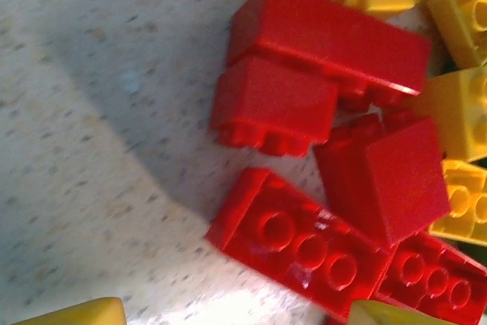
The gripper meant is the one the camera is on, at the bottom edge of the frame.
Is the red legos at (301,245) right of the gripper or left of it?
Right
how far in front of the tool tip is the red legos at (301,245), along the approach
1.3 in
